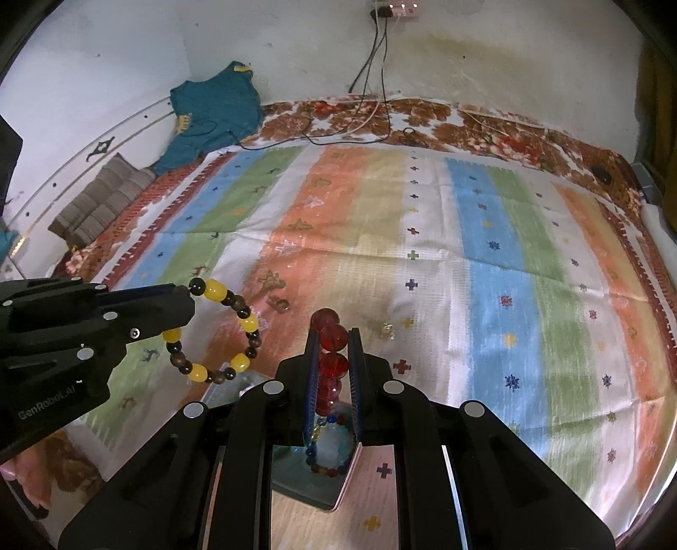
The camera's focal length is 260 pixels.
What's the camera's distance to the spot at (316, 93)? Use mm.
The spot at (316, 93) sits about 876 millimeters away.
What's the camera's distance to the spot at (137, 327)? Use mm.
The spot at (137, 327) sits about 86 millimeters away.
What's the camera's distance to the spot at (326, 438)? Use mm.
The spot at (326, 438) sits about 217 millimeters away.
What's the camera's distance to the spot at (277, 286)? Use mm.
The spot at (277, 286) sits about 357 millimeters away.
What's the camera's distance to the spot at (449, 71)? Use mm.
The spot at (449, 71) sits about 657 millimeters away.
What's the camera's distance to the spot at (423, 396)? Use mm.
The spot at (423, 396) sits about 74 millimeters away.
